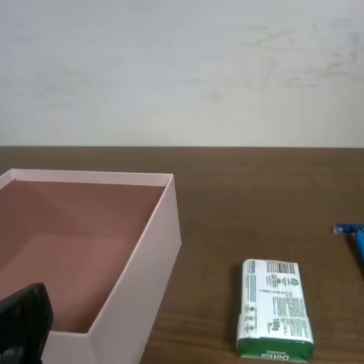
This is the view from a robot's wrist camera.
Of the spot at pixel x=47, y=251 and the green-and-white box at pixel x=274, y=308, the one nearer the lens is the green-and-white box at pixel x=274, y=308.
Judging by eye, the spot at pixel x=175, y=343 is twenty-seven centimetres from the camera.
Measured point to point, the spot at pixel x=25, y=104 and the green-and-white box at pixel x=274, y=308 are sixty-two centimetres apart.
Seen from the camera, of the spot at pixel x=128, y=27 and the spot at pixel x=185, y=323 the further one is the spot at pixel x=128, y=27.
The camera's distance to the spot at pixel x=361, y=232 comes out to thirty-five centimetres.
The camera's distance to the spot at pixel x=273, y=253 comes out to thirty-six centimetres.
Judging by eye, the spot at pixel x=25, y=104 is sixty-seven centimetres from the camera.
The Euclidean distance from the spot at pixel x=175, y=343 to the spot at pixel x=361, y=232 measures twenty-three centimetres.
